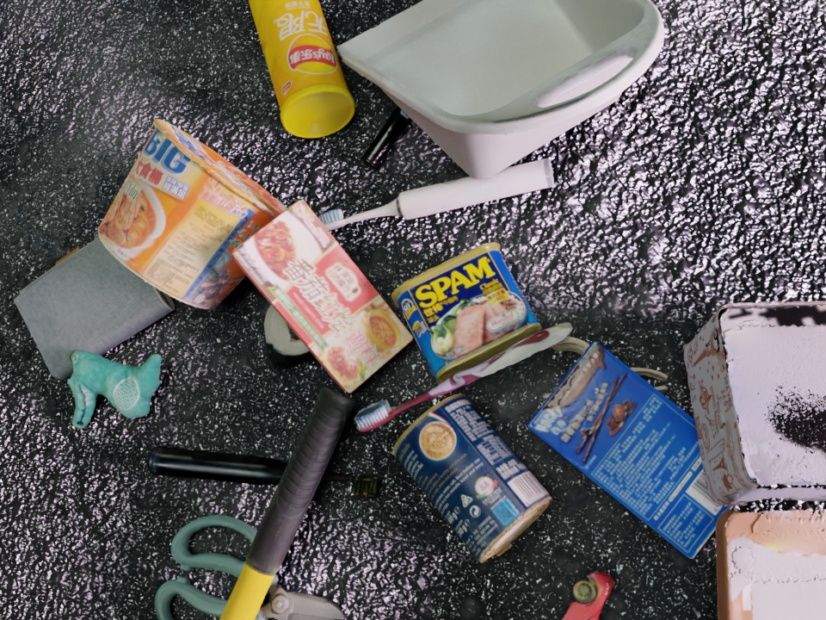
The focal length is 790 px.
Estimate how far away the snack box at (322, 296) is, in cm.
66.7
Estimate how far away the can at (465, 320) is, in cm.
66.1
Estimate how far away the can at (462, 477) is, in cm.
61.8
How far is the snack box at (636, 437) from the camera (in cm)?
60.2
